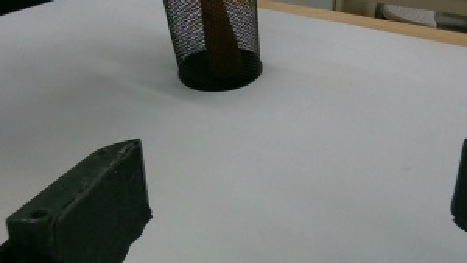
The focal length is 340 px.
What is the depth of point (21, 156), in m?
0.24
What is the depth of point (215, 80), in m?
0.30
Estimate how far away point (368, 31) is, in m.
0.41
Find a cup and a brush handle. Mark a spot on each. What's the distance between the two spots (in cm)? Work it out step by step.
Cup: pixel (246, 14), depth ≈ 28.7 cm
Brush handle: pixel (215, 30), depth ≈ 27.8 cm
Gap in the image plane ≈ 3.0 cm
Depth gap = 28.7 - 27.8 = 0.9 cm
Distance = √(gap in the image plane² + depth gap²) = √(3.0² + 0.9²) = 3.1 cm
